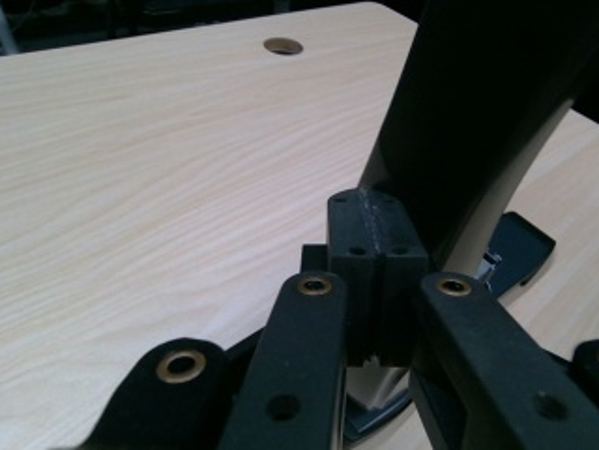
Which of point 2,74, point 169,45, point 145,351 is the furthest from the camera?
point 169,45

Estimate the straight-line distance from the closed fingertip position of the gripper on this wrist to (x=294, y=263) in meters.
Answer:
0.176

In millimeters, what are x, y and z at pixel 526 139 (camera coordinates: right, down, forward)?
(47, -18, 80)

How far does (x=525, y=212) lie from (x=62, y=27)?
6.574 ft

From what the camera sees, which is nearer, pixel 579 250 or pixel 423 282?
pixel 423 282

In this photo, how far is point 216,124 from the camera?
38.1cm

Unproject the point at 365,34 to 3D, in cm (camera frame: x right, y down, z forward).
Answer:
(9.4, -26.6, 56.2)

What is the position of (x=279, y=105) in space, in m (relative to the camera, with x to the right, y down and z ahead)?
(-0.019, -0.120, 0.414)

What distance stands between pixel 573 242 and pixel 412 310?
31.9 centimetres

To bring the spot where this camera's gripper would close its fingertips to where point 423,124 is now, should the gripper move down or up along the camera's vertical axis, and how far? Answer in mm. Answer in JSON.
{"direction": "up", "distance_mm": 26}

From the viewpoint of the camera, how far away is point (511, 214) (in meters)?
0.314

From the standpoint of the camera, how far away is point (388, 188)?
0.119m

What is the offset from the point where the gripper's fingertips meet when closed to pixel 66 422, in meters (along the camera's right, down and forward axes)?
(-0.132, 0.094, 0.096)

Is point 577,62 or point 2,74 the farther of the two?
point 2,74

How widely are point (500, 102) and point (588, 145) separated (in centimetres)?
45.9

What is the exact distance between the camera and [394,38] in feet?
1.852

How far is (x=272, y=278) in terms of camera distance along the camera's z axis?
273mm

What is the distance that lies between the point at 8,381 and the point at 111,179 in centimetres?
15.4

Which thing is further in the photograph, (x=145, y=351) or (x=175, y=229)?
(x=175, y=229)

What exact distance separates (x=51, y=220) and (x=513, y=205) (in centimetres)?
36.4

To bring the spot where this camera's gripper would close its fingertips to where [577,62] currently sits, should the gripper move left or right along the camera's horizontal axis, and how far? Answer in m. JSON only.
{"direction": "right", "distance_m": 0.031}

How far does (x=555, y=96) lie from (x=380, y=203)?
48mm

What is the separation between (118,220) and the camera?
0.295m

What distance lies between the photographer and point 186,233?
292 millimetres

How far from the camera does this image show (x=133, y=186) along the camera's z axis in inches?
12.53

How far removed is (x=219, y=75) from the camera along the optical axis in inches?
17.41

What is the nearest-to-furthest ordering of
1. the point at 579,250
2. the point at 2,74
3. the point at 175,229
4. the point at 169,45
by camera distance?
the point at 175,229 < the point at 579,250 < the point at 2,74 < the point at 169,45
